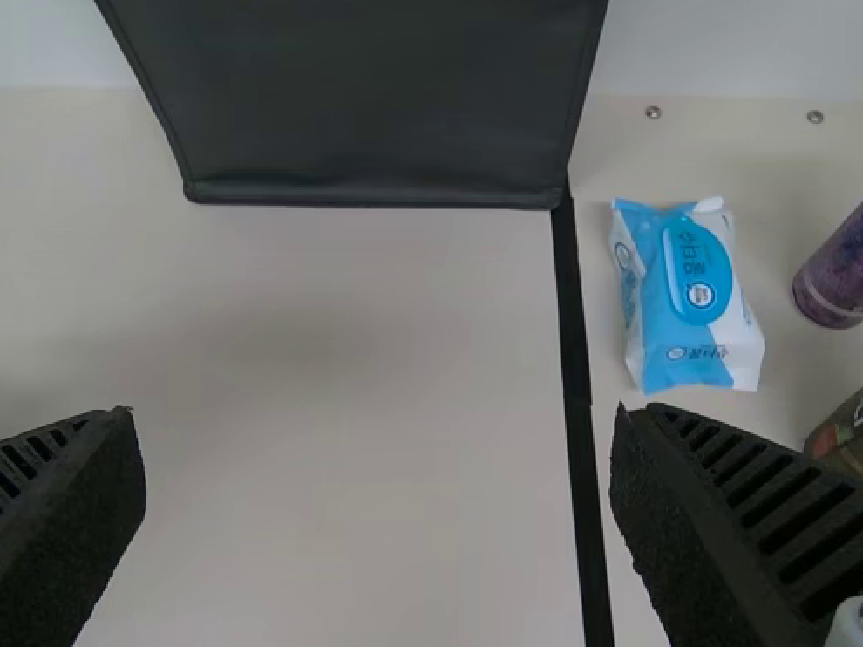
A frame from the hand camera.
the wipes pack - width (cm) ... 7.5
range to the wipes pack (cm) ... 44.0
